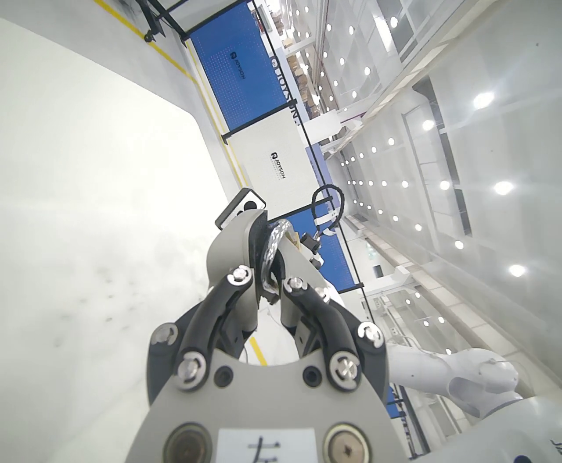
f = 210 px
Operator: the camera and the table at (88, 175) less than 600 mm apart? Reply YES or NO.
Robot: YES
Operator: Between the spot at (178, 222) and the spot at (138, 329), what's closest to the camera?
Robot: the spot at (138, 329)
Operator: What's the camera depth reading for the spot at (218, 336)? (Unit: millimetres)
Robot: ~74 mm
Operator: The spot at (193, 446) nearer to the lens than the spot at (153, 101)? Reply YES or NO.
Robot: YES
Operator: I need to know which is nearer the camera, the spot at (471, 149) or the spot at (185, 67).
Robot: the spot at (185, 67)
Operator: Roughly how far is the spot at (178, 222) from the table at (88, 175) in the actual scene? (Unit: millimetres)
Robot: ~161 mm
